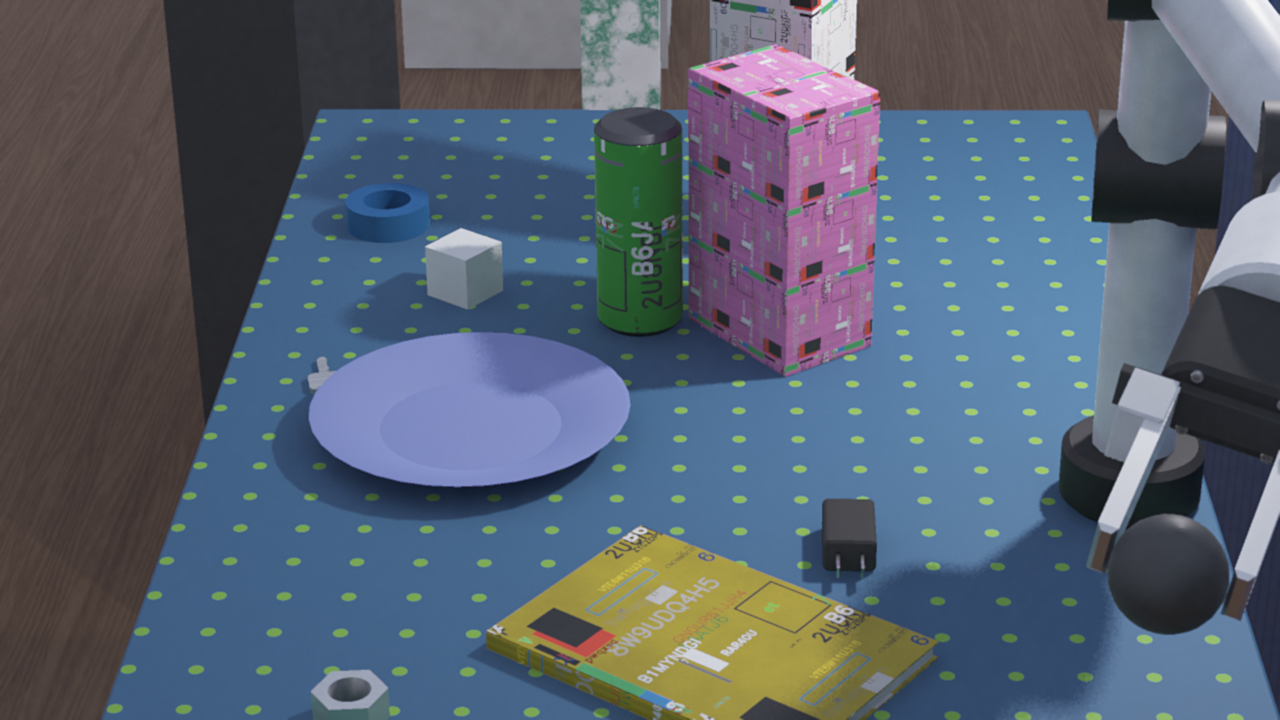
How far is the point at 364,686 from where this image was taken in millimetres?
1282

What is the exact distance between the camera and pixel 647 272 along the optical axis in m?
1.611

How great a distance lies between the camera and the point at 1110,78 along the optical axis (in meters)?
4.507

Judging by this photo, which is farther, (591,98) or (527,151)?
(591,98)

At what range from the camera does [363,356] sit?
157.9cm

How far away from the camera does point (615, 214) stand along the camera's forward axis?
5.241 feet

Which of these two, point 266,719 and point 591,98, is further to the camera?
point 591,98

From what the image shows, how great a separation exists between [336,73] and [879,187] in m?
1.143

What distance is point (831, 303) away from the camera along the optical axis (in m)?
1.586

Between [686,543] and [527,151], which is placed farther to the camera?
[527,151]

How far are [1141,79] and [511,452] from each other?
0.418 m

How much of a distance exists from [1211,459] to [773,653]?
81.1 centimetres

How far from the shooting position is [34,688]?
2.931 metres

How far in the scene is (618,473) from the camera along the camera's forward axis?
1487mm

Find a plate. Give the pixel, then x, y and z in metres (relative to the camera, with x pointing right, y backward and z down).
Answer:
[469,409], at (-0.099, -1.547, 0.029)

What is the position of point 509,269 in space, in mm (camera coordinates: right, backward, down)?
(-85, -1723, -59)

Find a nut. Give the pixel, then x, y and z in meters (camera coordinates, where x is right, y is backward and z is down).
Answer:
(350, 697), at (-0.140, -1.287, 0.164)

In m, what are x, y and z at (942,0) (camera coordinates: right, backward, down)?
(0.554, -4.855, -0.658)

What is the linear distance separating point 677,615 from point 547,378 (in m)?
0.269
